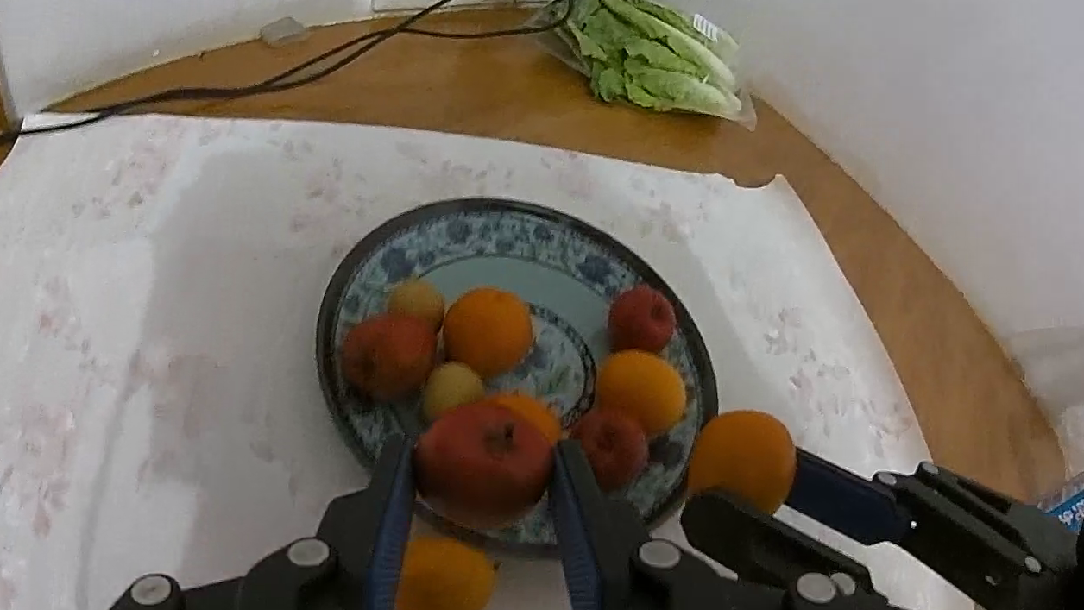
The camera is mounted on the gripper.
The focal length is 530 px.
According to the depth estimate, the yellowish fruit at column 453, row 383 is 18.7 centimeters from the camera.
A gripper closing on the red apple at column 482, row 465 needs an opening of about 2.8 centimeters.
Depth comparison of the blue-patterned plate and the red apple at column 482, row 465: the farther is the blue-patterned plate.
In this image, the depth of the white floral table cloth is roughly 16.9 centimeters.
